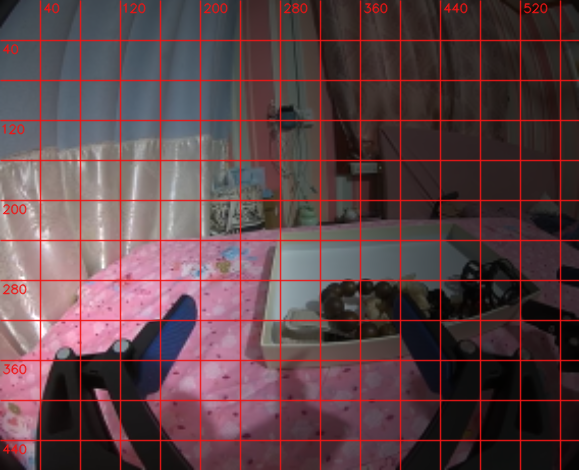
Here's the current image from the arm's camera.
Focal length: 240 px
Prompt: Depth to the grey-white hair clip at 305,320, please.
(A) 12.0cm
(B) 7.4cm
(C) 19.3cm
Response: (C) 19.3cm

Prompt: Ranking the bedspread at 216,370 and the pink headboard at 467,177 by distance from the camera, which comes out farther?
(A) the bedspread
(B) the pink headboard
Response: (B) the pink headboard

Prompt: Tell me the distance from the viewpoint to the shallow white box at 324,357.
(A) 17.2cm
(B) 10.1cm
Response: (A) 17.2cm

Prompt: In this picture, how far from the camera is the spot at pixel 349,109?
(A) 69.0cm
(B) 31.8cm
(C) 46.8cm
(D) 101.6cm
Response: (D) 101.6cm

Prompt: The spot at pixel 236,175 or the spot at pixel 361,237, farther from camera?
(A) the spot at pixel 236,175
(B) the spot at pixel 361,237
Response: (A) the spot at pixel 236,175

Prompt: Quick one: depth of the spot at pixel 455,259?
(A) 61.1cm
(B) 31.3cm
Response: (B) 31.3cm

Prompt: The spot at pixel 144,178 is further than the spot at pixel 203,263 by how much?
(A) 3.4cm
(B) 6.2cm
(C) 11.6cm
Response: (C) 11.6cm

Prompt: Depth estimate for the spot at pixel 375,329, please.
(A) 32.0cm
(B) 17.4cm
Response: (B) 17.4cm

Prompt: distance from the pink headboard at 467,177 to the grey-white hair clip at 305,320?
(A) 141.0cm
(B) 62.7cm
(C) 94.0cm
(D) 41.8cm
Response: (A) 141.0cm

